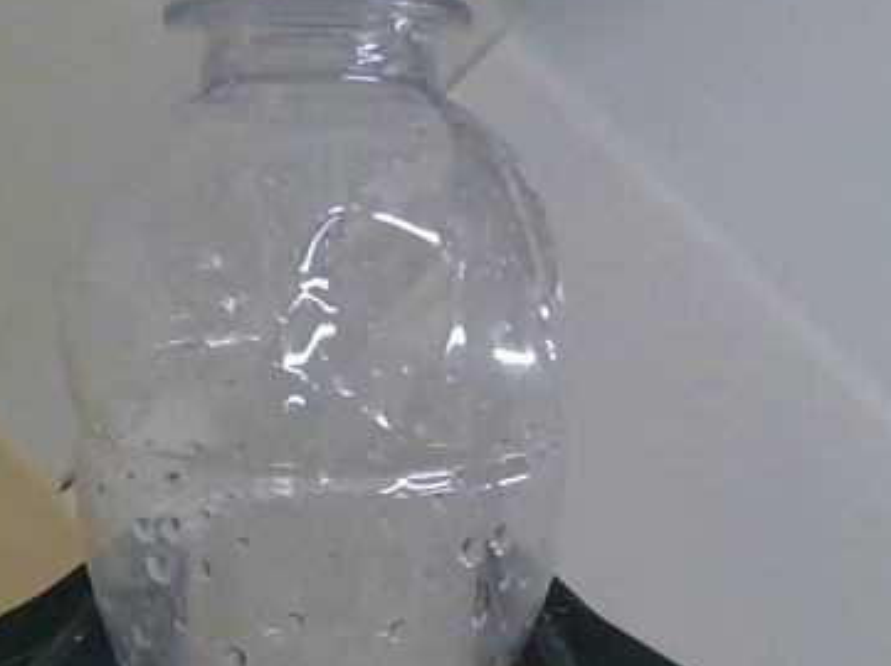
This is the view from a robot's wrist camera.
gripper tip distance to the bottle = 2.5 inches.
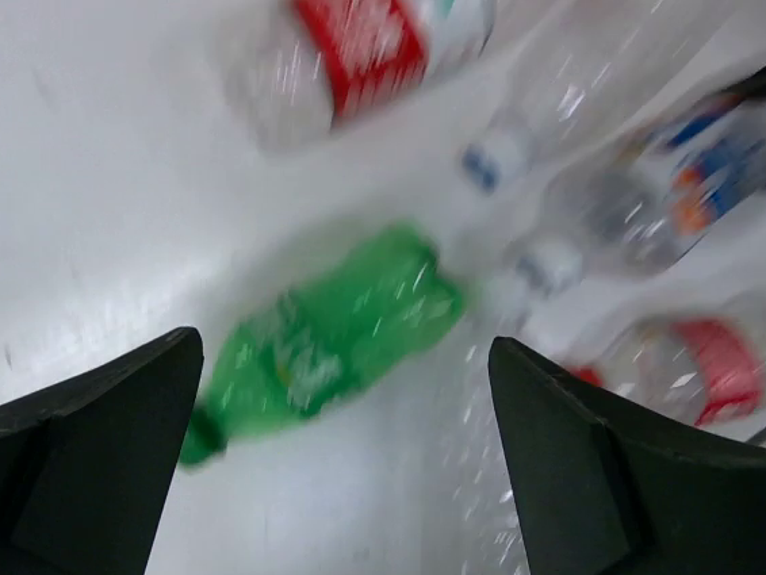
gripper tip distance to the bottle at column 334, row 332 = 3.8 inches.
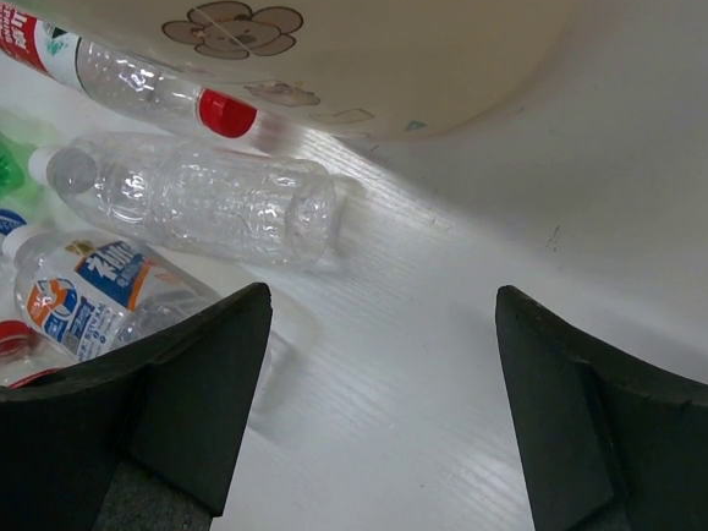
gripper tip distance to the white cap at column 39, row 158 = 11.3 inches.
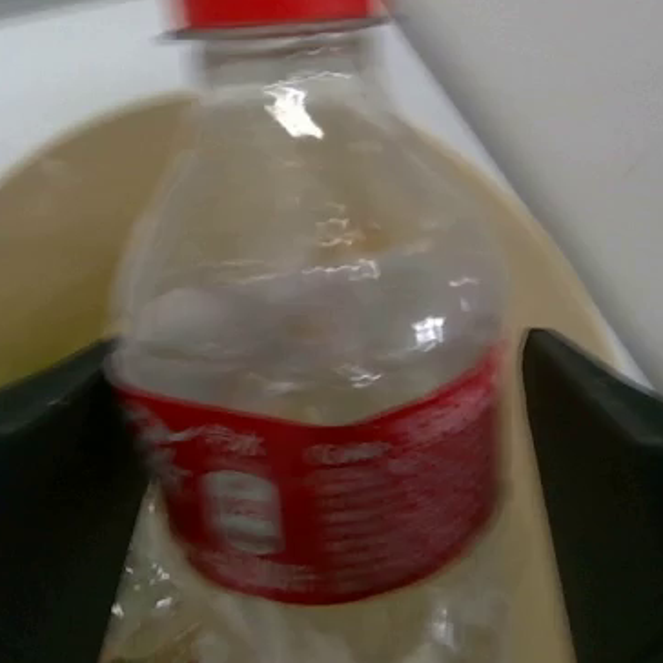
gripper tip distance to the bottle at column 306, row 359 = 1.7 inches.
